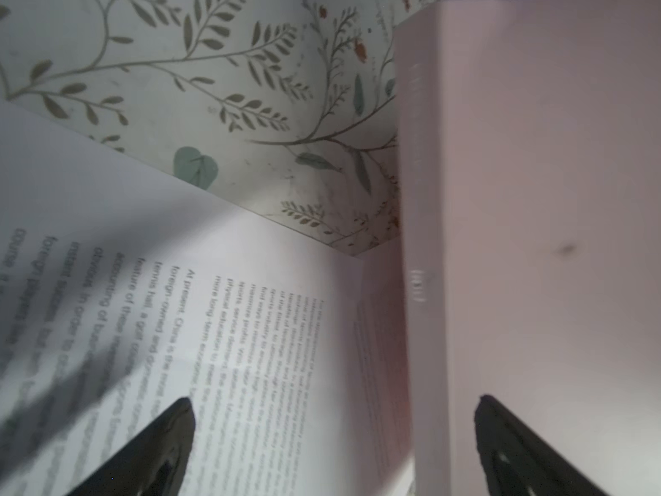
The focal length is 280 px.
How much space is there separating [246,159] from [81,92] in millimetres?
64

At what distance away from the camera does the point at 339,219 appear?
0.20 meters

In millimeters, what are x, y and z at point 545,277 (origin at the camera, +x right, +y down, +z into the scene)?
(84, 11, 110)

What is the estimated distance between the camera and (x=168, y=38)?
120mm

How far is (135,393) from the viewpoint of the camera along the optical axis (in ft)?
0.35

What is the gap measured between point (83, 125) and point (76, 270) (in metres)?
0.05

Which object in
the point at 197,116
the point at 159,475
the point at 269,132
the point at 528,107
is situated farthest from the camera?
the point at 269,132

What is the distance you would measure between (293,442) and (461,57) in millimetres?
189

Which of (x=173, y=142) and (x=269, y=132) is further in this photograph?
(x=269, y=132)

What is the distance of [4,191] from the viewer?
85 millimetres

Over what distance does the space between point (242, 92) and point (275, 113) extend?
2.1 cm

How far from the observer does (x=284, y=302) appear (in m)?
0.16

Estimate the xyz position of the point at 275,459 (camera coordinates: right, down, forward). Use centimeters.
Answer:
(-2.9, 10.6, 15.1)

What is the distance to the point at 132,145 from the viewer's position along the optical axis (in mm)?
109

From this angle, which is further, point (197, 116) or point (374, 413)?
point (374, 413)

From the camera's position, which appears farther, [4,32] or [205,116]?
[205,116]

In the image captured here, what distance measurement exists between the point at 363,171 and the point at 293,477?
0.635 feet

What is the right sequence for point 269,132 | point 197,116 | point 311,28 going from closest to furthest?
point 197,116 < point 269,132 < point 311,28

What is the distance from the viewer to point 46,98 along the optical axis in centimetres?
9.2

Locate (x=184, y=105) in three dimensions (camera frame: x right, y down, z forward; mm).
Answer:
(-63, -57, 123)

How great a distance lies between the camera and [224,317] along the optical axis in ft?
0.44

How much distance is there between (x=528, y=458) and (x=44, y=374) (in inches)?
5.50

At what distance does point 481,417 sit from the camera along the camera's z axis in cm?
9.0
